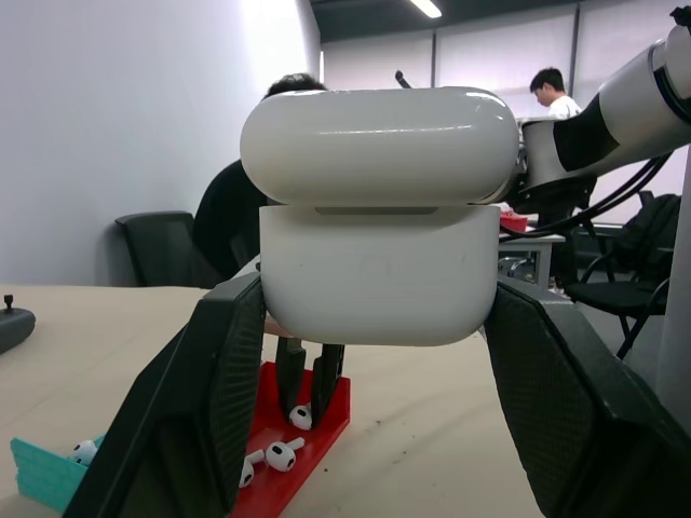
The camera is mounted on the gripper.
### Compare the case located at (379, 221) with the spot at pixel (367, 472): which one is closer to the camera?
The case located at (379, 221).

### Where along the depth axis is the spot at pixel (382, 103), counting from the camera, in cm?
7.6 centimeters.

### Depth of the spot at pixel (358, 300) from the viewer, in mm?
88 millimeters.

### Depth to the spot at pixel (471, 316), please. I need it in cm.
8.6 centimeters.

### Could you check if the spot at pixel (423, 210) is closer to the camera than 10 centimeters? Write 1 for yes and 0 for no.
1

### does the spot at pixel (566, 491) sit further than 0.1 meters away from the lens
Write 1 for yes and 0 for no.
0

